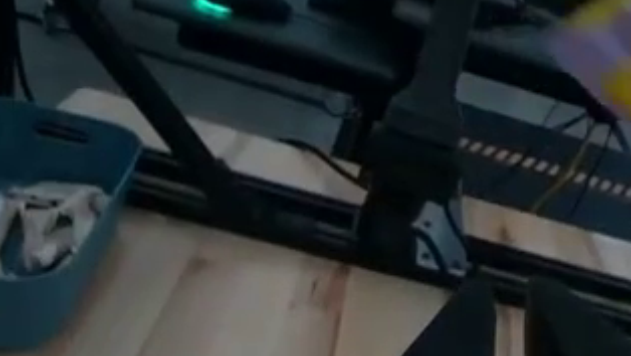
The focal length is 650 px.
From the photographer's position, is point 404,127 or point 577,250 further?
point 577,250

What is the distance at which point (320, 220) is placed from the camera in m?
0.65

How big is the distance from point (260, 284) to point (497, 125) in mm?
2806

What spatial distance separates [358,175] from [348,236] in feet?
0.38

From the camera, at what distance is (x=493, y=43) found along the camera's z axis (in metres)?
0.85

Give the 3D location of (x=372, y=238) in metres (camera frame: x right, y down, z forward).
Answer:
(0.056, 0.057, 0.617)

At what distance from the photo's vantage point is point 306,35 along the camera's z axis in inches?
35.58

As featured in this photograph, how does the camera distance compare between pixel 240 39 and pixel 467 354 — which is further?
pixel 240 39

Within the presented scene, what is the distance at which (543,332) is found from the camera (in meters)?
0.08

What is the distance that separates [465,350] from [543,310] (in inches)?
0.70

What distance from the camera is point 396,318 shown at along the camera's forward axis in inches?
22.54

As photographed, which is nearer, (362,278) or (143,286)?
(143,286)

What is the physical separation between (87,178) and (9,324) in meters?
0.18

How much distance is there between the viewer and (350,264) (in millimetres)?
622

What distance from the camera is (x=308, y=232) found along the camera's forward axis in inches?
24.57

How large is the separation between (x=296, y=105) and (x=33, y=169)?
2199 millimetres

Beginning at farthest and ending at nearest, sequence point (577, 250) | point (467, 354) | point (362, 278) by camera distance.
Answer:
point (577, 250) → point (362, 278) → point (467, 354)

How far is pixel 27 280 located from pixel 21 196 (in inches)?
7.04

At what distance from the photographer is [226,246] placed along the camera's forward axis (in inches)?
24.02

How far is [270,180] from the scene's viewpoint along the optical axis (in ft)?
2.33

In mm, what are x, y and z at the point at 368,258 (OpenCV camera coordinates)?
(53, 77, 621)

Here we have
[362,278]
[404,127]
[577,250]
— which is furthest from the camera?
[577,250]

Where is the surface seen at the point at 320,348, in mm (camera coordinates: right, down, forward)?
(6, 137, 526)
